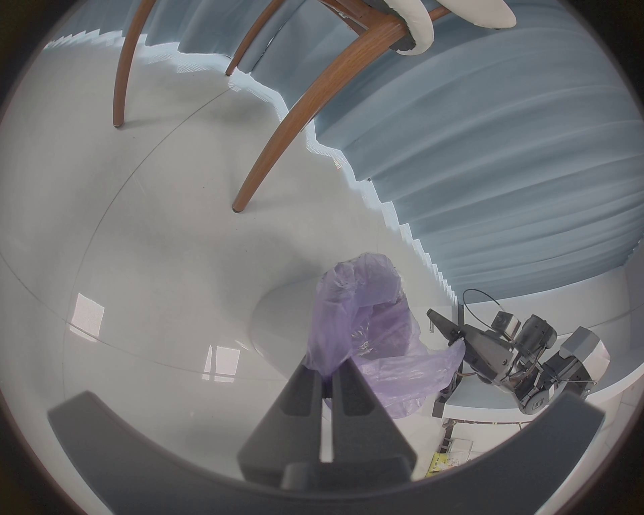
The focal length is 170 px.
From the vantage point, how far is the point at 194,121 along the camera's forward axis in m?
0.305

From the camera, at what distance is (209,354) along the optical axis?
0.267m

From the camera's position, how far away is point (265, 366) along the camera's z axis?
1.092 feet

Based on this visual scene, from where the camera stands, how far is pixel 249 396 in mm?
291

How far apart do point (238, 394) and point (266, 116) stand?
0.778 m

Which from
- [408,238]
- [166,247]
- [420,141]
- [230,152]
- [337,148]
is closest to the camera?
[166,247]

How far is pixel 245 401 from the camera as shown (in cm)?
28.2

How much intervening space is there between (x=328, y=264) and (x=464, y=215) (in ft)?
2.704

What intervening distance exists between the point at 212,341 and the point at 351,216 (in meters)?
0.585

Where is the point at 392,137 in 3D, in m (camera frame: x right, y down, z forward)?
(0.252, -0.430, 0.518)

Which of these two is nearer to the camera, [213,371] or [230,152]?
[213,371]

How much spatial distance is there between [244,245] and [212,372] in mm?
269

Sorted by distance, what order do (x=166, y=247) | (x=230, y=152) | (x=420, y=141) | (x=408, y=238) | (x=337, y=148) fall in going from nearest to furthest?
(x=166, y=247) → (x=230, y=152) → (x=420, y=141) → (x=337, y=148) → (x=408, y=238)

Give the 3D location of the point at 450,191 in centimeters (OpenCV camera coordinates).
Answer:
(59.9, -31.3, 66.9)

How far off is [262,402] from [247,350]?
5.12 inches

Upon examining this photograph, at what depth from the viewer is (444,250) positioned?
42.66 inches

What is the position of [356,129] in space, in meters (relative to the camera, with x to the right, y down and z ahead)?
(0.125, -0.472, 0.539)

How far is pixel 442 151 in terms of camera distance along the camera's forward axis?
1.713ft

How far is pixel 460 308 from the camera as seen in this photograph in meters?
2.054

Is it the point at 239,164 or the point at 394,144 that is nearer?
the point at 239,164

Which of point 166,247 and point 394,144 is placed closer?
point 166,247

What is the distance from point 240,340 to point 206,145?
45.7 cm

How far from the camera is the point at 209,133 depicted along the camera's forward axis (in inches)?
13.12
